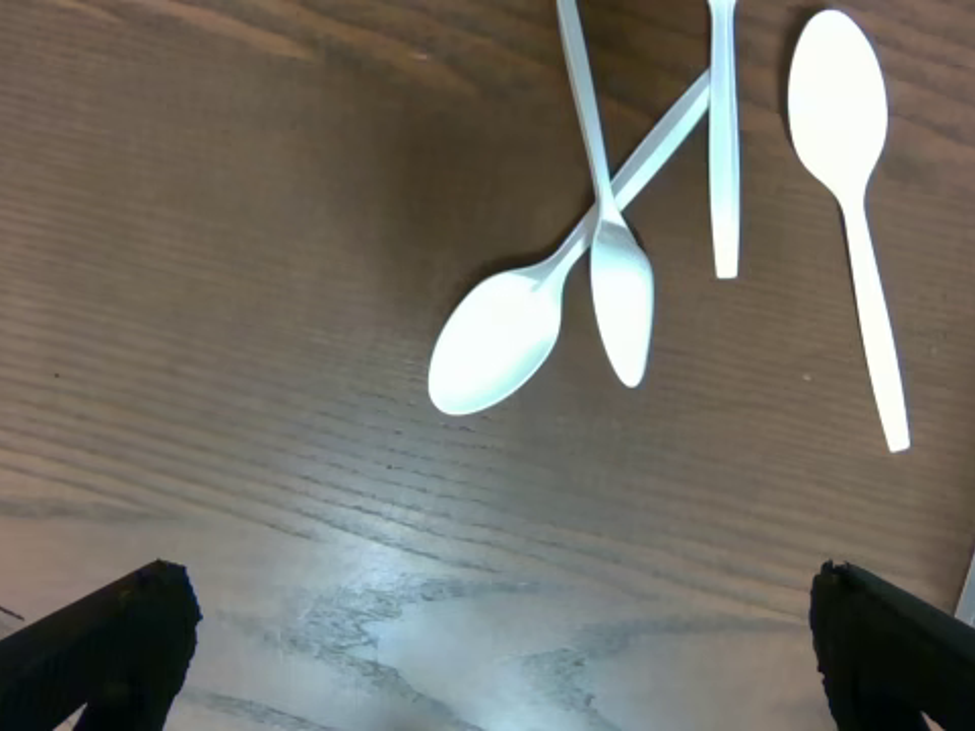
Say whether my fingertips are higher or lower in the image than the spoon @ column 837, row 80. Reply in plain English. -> In the image, the fingertips appear lower than the spoon @ column 837, row 80.
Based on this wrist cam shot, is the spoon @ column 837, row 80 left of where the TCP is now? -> No.
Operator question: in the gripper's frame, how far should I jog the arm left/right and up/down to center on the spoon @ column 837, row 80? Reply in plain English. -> The in-plane displacement from the gripper axis to the spoon @ column 837, row 80 amounts to 12.6 centimeters right and 6.1 centimeters up.
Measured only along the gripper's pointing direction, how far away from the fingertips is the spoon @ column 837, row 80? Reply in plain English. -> In the pointing direction, the distance still to close between the jaws and the spoon @ column 837, row 80 is 19.4 centimeters.
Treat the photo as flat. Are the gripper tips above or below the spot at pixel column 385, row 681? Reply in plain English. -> In the photo, the gripper tips are above the spot at pixel column 385, row 681.
